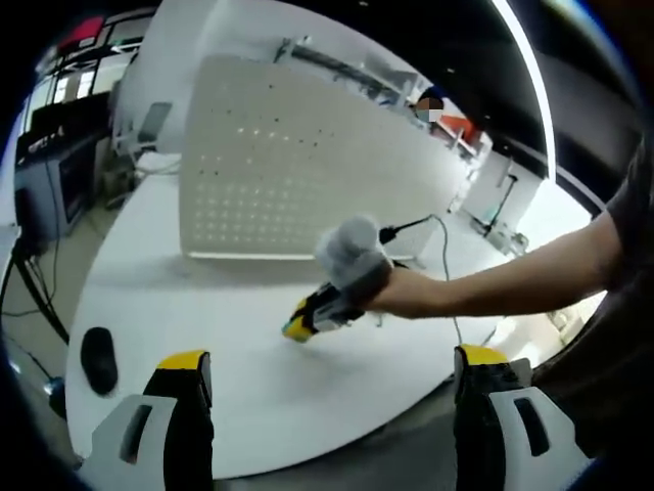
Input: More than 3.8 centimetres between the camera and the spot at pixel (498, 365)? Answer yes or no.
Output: yes
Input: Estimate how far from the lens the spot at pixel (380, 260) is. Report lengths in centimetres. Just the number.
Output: 21.8
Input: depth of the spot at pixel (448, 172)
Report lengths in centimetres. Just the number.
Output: 52.5
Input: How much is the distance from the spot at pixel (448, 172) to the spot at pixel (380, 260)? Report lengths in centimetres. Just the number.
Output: 47.8
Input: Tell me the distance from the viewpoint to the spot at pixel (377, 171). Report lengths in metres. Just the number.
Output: 0.434
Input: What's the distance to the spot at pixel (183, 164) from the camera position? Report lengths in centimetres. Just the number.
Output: 26.9
